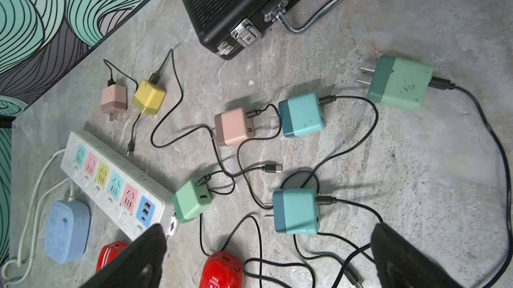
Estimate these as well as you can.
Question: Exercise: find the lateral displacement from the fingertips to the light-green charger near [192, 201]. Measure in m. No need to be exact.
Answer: Left 0.10 meters

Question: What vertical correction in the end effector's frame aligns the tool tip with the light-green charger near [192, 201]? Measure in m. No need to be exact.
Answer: Down 0.13 meters

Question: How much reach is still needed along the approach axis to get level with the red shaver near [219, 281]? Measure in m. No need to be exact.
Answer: 0.07 meters

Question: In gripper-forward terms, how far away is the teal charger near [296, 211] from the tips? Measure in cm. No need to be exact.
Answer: 9 centimeters

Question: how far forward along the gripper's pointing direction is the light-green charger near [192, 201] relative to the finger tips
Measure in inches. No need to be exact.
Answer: 5 inches

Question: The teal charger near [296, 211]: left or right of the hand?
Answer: Right

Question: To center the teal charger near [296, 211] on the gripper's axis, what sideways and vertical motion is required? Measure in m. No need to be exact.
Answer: Right 0.03 meters, then down 0.09 meters

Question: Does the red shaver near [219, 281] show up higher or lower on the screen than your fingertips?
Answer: Lower

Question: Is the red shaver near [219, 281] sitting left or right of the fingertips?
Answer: Left

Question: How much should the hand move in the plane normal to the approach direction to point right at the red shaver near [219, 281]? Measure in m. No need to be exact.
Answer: Left 0.05 meters, then down 0.18 meters

